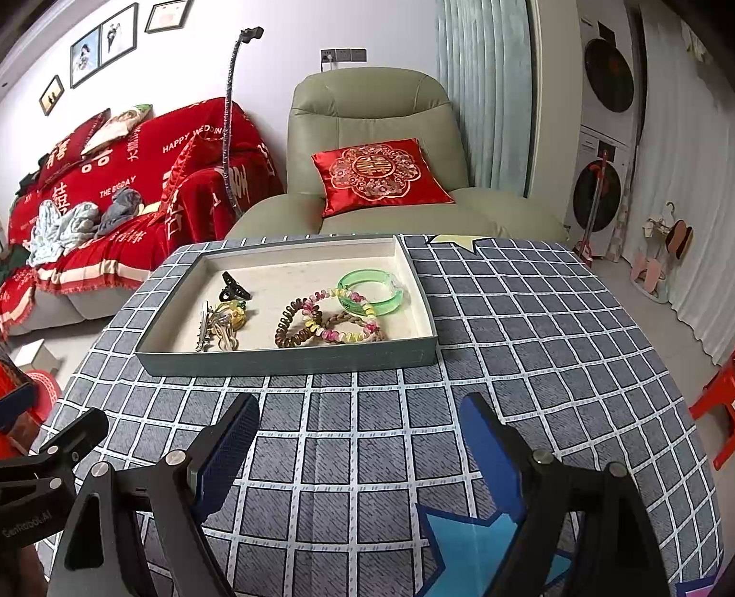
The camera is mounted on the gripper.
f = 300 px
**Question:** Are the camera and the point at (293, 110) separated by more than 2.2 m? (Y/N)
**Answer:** N

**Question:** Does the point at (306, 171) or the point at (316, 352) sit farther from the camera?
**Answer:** The point at (306, 171)

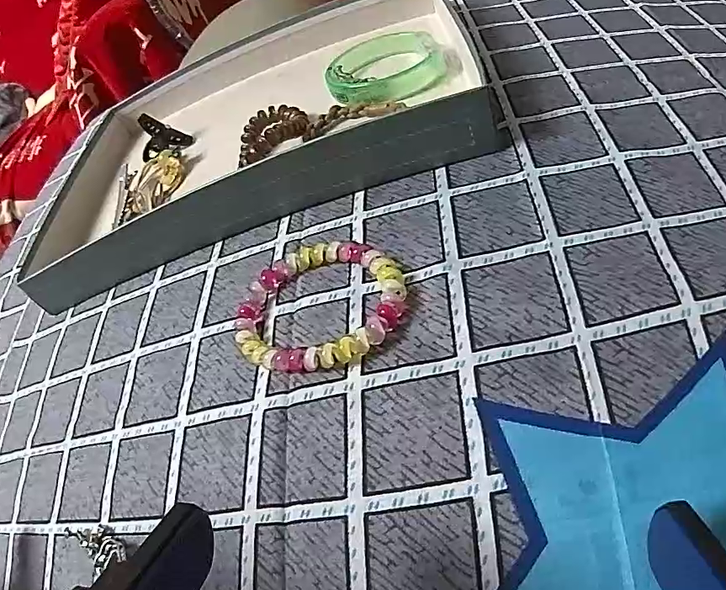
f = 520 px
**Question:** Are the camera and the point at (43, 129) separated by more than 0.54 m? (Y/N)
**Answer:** Y

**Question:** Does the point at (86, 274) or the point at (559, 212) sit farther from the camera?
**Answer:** The point at (86, 274)

